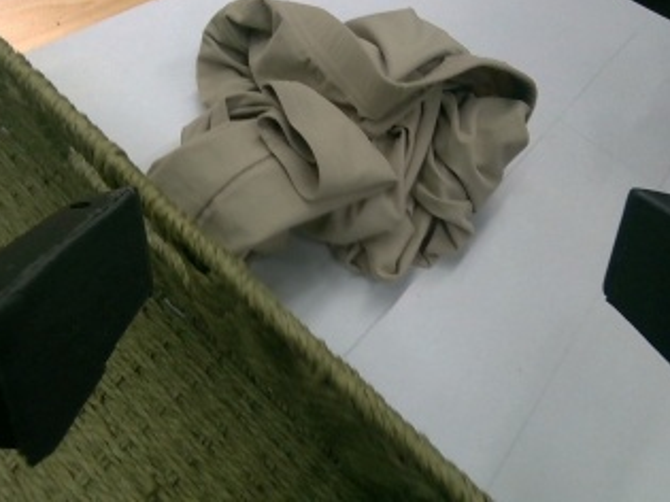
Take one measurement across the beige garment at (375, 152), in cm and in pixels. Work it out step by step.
Real size ~ 19.8 cm
Edges: (198, 82), (485, 196)
Size in pixels = sqrt((485 - 198)**2 + (196 - 82)**2) = 309 px
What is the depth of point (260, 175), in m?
0.210
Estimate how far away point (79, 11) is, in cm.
36.5
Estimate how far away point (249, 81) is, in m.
0.295
